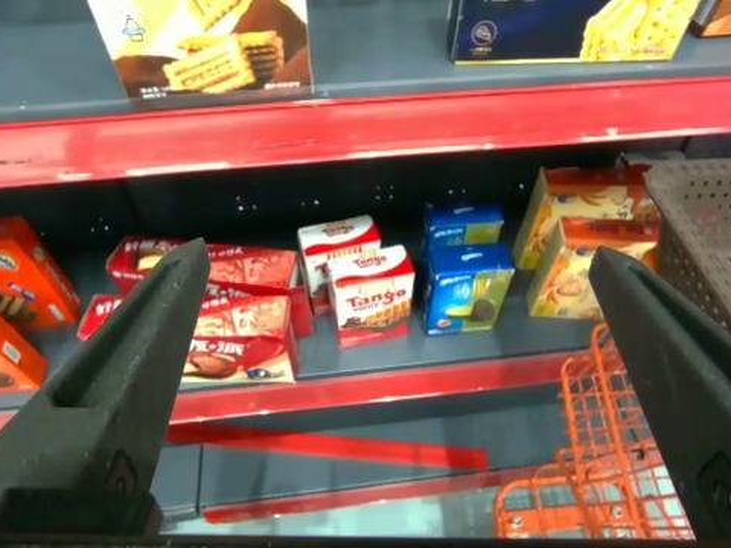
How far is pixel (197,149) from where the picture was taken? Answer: 31.8 centimetres or so.
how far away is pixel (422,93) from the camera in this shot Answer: The camera is 32.0 centimetres from pixel (422,93).
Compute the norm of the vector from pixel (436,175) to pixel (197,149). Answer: Roughly 47.4 centimetres.
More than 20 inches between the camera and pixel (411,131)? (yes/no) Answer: No
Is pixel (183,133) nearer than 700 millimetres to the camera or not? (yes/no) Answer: Yes
